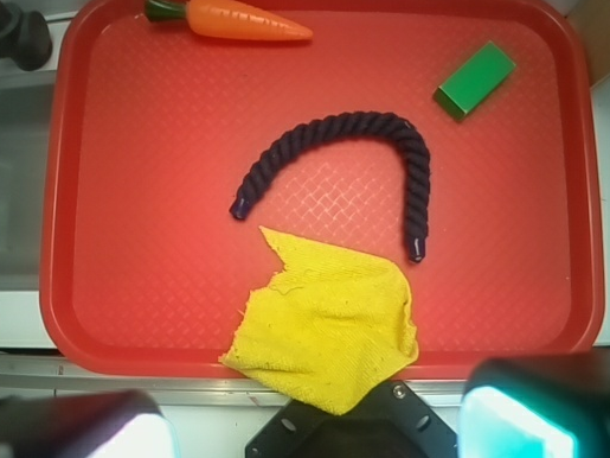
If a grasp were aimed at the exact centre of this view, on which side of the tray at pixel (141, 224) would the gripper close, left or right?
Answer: right
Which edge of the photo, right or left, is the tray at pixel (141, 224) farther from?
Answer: right
